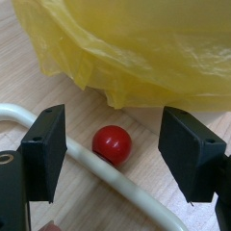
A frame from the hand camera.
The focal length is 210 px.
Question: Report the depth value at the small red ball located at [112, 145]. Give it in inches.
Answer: 4.9

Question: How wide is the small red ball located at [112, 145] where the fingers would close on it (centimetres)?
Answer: 2.4

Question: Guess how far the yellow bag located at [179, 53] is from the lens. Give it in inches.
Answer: 2.6

